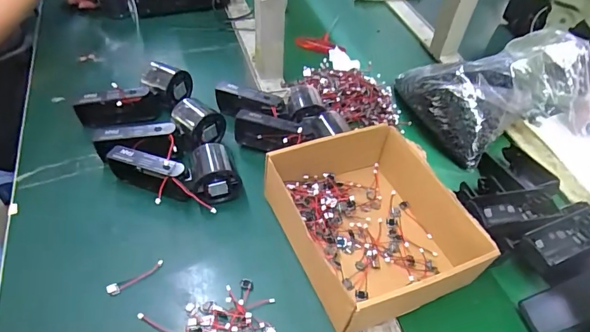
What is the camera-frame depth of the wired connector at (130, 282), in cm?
44.5
